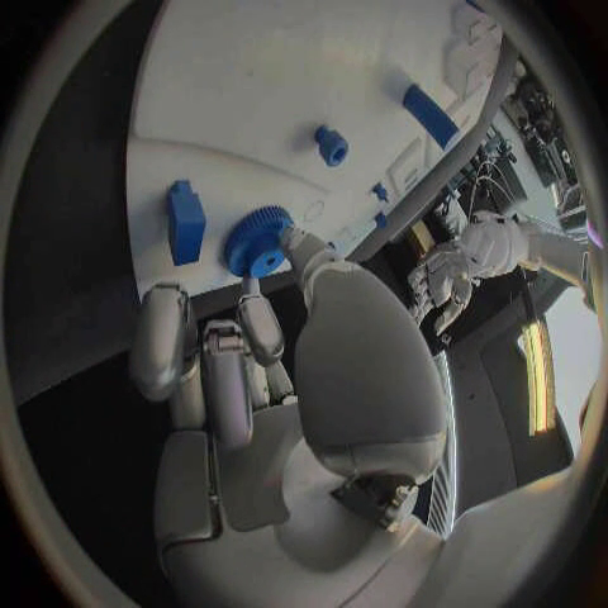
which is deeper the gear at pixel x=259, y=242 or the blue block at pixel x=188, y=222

the gear

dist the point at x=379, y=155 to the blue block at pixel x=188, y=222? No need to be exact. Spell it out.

one hundred sixty-three millimetres

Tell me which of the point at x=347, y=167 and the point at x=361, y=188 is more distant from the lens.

the point at x=361, y=188

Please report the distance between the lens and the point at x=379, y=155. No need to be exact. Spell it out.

one hundred twenty-seven millimetres

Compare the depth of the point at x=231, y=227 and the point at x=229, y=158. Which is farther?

the point at x=231, y=227

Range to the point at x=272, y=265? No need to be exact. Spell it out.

one hundred forty millimetres

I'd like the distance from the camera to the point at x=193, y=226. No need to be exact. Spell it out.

fifty-eight millimetres

